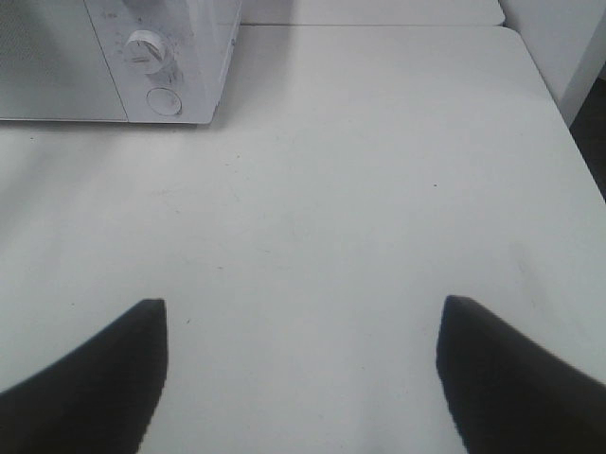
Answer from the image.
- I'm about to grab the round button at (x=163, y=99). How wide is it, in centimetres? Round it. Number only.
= 4
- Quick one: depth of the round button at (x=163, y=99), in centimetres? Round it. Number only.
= 50
